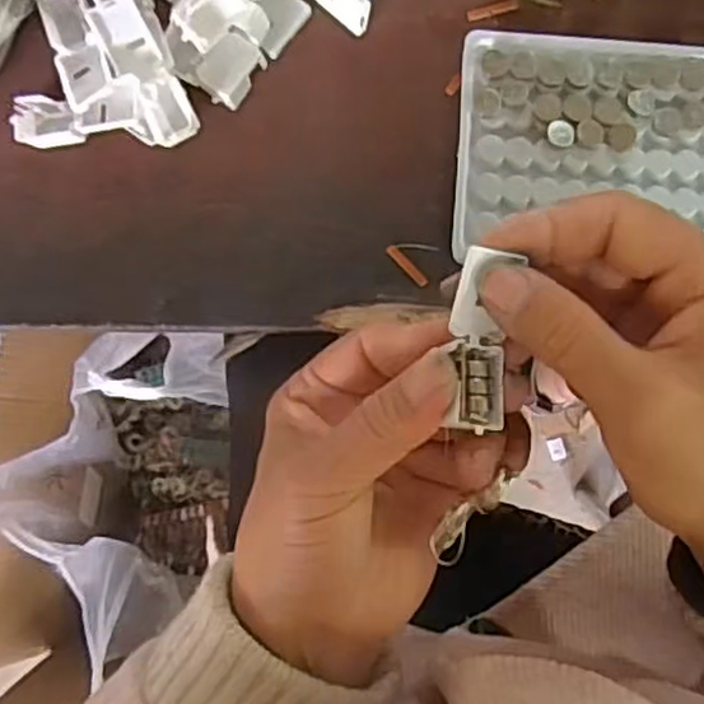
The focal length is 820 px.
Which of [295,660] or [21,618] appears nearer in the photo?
[295,660]

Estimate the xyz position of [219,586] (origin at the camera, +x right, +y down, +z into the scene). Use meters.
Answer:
(-0.043, 0.079, 0.280)

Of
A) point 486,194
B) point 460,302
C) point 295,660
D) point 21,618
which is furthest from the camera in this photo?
point 21,618

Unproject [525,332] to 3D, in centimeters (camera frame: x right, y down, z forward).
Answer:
(5.1, -0.5, 23.1)

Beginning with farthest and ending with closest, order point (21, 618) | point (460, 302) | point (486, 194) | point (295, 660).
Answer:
1. point (21, 618)
2. point (486, 194)
3. point (295, 660)
4. point (460, 302)

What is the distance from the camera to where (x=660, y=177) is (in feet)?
1.068

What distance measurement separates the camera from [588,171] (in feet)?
1.081

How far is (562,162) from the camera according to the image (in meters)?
0.330

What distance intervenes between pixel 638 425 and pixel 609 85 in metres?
0.173

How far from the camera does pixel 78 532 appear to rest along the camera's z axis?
34.37 inches

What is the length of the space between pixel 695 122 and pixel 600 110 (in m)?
0.040

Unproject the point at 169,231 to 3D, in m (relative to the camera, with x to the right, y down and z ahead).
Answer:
(-0.073, -0.050, 0.358)

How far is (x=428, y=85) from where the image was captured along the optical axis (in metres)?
0.352

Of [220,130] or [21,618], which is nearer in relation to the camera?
[220,130]

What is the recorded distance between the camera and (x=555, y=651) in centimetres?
37.7

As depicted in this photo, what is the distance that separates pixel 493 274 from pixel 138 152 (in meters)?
0.189

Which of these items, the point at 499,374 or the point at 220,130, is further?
the point at 220,130

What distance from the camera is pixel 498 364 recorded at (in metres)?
0.243

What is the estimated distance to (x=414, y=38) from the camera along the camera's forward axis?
35.4cm

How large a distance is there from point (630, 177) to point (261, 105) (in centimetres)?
15.7

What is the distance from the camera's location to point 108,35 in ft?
1.125

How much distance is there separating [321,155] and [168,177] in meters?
0.065

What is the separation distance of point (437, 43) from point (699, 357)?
0.200m
